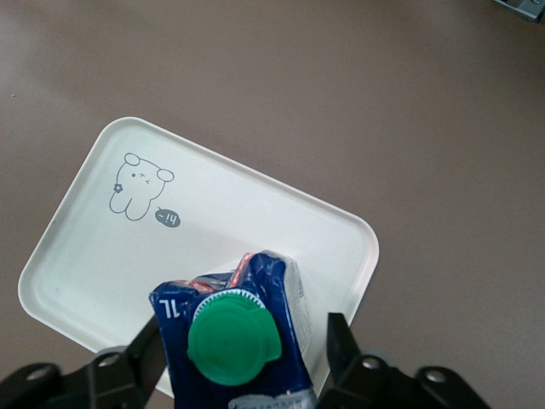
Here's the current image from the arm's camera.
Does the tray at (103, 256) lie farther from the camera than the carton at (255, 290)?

Yes

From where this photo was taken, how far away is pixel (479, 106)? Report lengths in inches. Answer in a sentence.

From the viewpoint of this photo, pixel (479, 106) is 13.3 inches away.

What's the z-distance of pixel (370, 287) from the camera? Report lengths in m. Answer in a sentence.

Pixel (370, 287) has a depth from the camera of 0.313 metres.

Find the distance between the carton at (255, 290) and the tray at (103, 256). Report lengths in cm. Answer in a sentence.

The distance separating the carton at (255, 290) and the tray at (103, 256) is roughly 26.0 centimetres.

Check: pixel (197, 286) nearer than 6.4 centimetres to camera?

No

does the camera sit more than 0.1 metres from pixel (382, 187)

Yes

